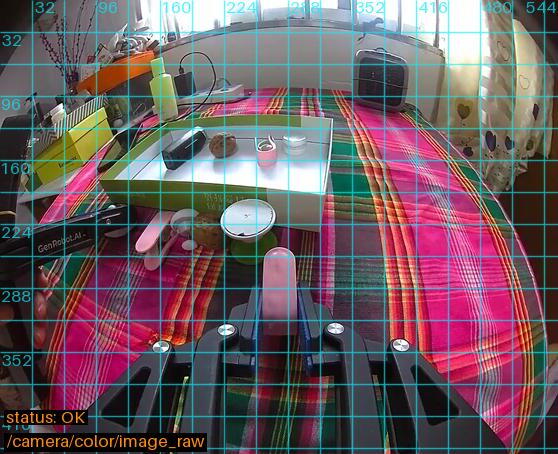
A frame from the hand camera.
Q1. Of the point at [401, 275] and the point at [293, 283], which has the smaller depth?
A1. The point at [293, 283].

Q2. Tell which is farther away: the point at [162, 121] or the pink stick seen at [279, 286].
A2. The point at [162, 121].

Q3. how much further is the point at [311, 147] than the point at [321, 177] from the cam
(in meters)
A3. 0.040 m.

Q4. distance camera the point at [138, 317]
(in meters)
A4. 0.118 m.

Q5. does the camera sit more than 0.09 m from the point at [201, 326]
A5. Yes.

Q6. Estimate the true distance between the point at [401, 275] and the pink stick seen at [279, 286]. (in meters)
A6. 0.087 m.

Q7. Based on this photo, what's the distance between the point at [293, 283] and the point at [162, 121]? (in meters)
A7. 0.471 m.

